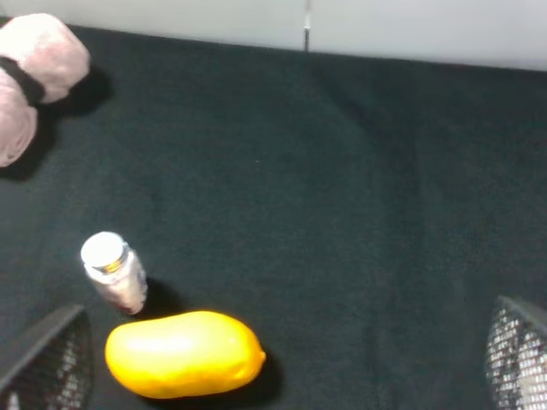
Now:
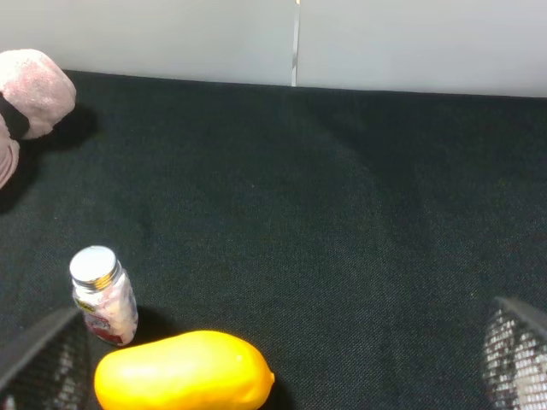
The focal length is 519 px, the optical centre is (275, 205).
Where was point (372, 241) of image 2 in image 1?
[368, 224]
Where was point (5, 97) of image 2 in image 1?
[21, 67]
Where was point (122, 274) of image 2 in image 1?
[131, 255]
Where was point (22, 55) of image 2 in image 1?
[37, 22]
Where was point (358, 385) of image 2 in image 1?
[342, 363]
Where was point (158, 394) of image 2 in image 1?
[161, 369]
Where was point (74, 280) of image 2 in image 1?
[86, 265]
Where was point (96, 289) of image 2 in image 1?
[106, 272]
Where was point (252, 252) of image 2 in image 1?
[254, 230]
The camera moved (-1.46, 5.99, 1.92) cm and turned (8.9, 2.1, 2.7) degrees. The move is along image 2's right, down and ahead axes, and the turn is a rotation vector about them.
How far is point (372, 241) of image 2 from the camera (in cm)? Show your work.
Match in image 1: (368, 224)
Lens distortion: small
With the camera's turn undone = (368, 224) rotated by (-8.9, -2.1, -2.7) degrees = (353, 301)
Disparity in y = 301 − 241 = 60 px
Pixels from centre = 301 − 205 = 96 px
Depth = (focal length × move down − pixels from centre × move ahead) ÷ disparity = (519 × 5.99 − 96 × 1.92) ÷ 60 = (3108.81 − 184.32) ÷ 60 = 2924.49 ÷ 60 = 48.7 cm
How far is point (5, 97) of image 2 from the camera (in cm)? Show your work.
Match in image 1: (21, 67)
Lens distortion: small
With the camera's turn undone = (21, 67) rotated by (-8.9, -2.1, -2.7) degrees = (0, 161)
Disparity in y = 161 − 97 = 64 px
Pixels from centre = 161 − 205 = -44 px
Depth = (focal length × move down − pixels from centre × move ahead) ÷ disparity = (519 × 5.99 − (-44) × 1.92) ÷ 64 = (3108.81 − (-84.48)) ÷ 64 = 3193.29 ÷ 64 = 49.9 cm
